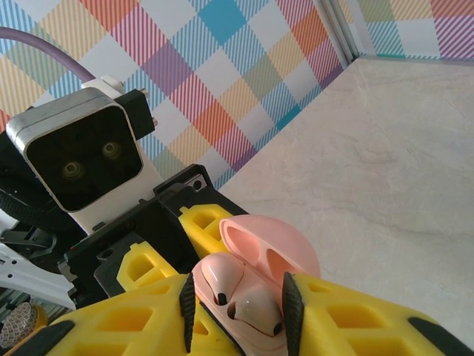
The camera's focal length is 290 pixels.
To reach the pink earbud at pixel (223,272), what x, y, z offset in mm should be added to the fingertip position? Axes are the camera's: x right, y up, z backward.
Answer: (-5, 2, -10)
